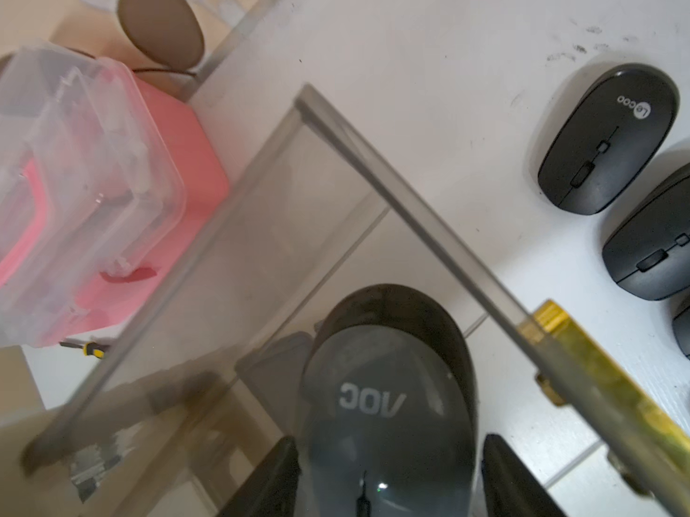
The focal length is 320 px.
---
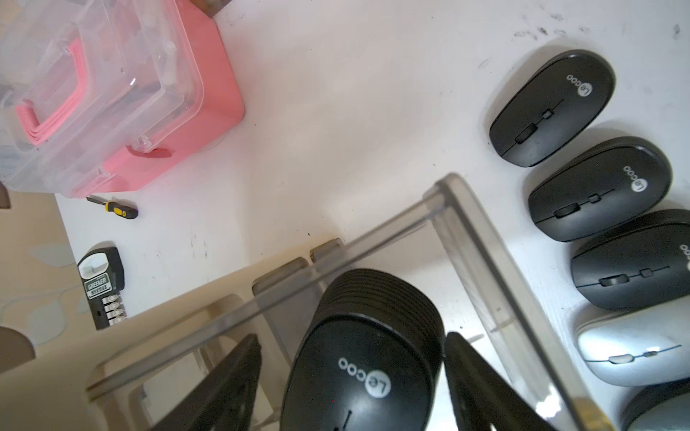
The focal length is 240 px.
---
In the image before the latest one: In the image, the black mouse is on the right.
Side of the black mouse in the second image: right.
